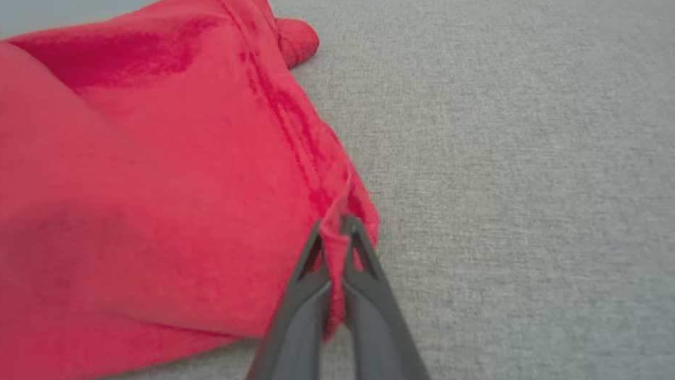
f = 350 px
**distance from camera to the garment at pixel (80,213) in m? Format: JSON**
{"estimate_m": 0.118}

**What distance separates the spot at pixel (606,204) from the camera in m? Format: JSON**
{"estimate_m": 0.143}

**which is deeper the spot at pixel (337,358) or the spot at pixel (663,185)
Format: JSON**
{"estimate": "spot at pixel (663,185)"}

**Depth comparison between the spot at pixel (543,39) and the spot at pixel (586,125): which is farther? Format: JSON**
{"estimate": "spot at pixel (543,39)"}

**What's the distance between the spot at pixel (337,358) and the garment at pixel (80,213) in m? Format: JSON**
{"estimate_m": 0.100}

**how far between the spot at pixel (586,125) and the spot at pixel (543,39)
(in m) Format: JSON**
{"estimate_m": 0.079}

**From where the camera stands, is the spot at pixel (639,343) or the spot at pixel (606,172) closer? Format: JSON**
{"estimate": "spot at pixel (639,343)"}

**Now find how far the spot at pixel (606,172) is from the spot at pixel (639,343). (in m) Format: JSON**
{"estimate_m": 0.072}

